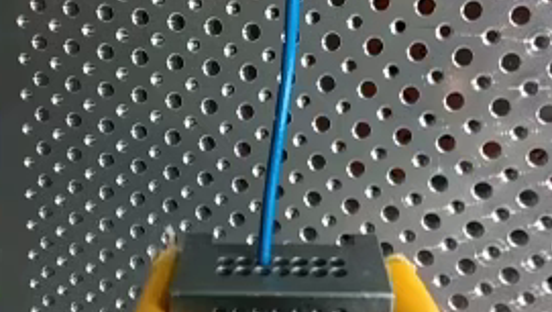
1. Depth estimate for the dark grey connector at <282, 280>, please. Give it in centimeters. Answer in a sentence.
The dark grey connector at <282, 280> sits about 10.7 centimeters away.
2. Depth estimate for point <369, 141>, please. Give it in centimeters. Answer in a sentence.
Point <369, 141> sits about 30.1 centimeters away.
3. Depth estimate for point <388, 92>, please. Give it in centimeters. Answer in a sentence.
Point <388, 92> sits about 29.3 centimeters away.
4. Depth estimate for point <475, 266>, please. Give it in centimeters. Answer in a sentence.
Point <475, 266> sits about 30.3 centimeters away.
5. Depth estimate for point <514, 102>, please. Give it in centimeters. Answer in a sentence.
Point <514, 102> sits about 27.8 centimeters away.
